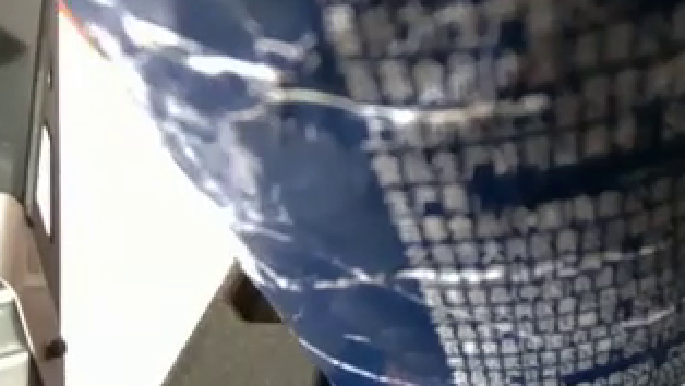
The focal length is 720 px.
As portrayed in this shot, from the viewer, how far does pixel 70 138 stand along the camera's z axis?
1.550 feet

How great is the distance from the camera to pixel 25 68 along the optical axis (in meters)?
0.451

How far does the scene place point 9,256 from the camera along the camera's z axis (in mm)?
385

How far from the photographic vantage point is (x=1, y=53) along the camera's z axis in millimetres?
455

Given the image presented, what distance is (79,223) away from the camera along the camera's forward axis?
446 mm

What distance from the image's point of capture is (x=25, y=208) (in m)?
0.402

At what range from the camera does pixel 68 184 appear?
45.5 cm
